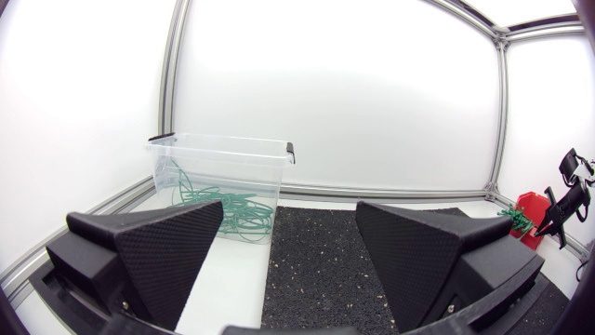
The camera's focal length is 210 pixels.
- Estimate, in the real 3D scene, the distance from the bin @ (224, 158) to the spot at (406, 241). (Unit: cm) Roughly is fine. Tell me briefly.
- The bin @ (224, 158) and the spot at (406, 241) are 30 centimetres apart.
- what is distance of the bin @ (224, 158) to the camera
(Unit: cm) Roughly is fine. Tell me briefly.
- The distance from the camera to the bin @ (224, 158) is 32 centimetres.
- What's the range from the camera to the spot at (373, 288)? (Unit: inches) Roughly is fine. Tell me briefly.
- Seen from the camera, the spot at (373, 288) lies at a depth of 10 inches.
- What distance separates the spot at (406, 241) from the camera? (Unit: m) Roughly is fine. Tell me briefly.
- In this image, the depth of the spot at (406, 241) is roughly 0.06 metres.
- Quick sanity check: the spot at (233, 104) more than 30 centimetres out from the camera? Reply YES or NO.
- YES
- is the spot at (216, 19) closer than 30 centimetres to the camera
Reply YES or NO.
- NO
